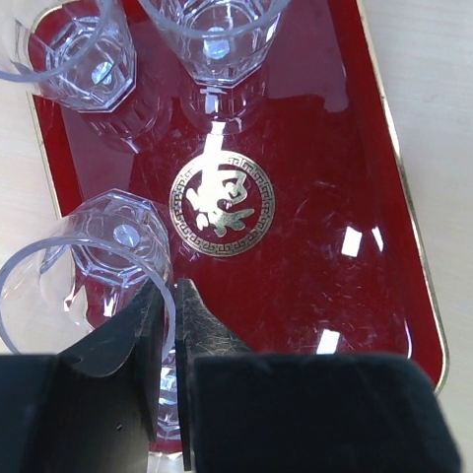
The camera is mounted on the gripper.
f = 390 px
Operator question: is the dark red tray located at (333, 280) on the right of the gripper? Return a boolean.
True

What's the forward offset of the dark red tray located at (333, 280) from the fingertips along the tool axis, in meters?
0.03

